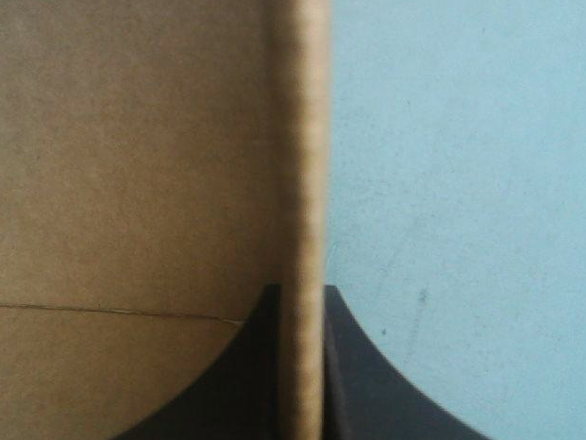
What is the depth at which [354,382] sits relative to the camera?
77mm

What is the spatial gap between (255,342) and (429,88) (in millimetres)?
320

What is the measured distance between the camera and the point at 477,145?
1.168 ft

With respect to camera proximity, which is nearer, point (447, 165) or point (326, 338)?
point (326, 338)

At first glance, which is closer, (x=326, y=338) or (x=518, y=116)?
(x=326, y=338)

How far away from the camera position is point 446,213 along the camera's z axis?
0.35 m

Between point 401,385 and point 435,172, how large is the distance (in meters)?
0.30

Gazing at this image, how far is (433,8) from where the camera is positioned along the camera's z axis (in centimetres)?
36.9

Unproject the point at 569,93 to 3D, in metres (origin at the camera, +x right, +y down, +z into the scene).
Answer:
(0.215, -0.098, 0.361)

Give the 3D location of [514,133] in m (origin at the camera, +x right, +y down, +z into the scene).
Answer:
(0.170, -0.066, 0.357)

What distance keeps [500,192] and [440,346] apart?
123 millimetres

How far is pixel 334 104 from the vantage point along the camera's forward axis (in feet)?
1.18

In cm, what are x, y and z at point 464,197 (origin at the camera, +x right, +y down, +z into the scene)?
(12.9, -1.7, 35.1)

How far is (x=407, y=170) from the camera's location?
0.35 metres

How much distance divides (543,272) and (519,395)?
0.09 meters

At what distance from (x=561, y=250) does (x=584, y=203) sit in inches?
1.60

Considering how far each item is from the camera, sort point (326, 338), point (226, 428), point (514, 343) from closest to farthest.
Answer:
point (226, 428) < point (326, 338) < point (514, 343)

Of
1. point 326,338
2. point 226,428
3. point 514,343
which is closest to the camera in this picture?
point 226,428

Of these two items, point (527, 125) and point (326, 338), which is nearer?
point (326, 338)

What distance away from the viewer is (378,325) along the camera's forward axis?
0.34m

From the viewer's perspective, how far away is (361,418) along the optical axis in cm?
6.7

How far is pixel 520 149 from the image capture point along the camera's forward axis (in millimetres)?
355

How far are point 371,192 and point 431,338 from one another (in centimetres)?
11.3
